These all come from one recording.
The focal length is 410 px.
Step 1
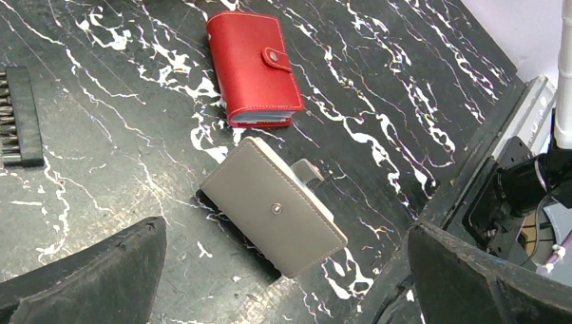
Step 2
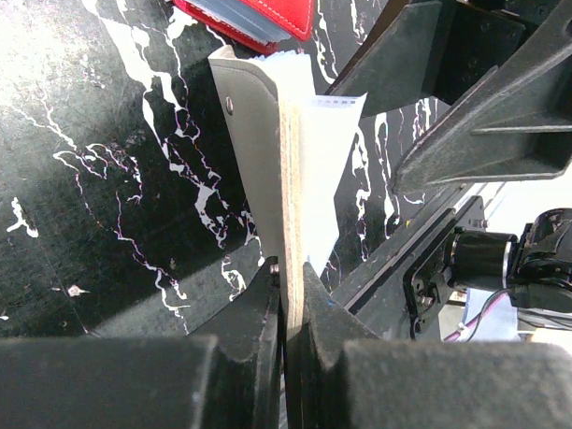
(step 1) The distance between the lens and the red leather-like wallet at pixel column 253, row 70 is 0.372m.
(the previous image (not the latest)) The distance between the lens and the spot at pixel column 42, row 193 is 0.288m.
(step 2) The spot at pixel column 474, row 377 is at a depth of 0.031m.
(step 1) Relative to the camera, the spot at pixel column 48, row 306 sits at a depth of 0.078m.
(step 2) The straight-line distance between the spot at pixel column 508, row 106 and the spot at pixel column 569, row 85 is 0.029m.
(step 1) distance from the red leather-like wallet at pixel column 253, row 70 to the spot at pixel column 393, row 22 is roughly 0.278m
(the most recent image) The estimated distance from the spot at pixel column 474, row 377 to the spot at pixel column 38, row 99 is 0.173m.
